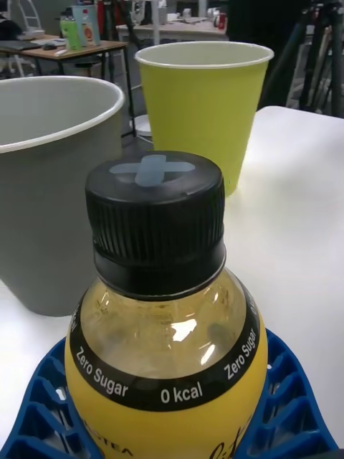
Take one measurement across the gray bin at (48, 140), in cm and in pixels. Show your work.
Real size ~ 28.8 cm
Edges: (61, 77), (61, 315)
Apparent size = 315 - 77 = 238 px
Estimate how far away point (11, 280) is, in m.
0.30
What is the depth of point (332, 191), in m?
0.54
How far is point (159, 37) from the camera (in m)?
2.40
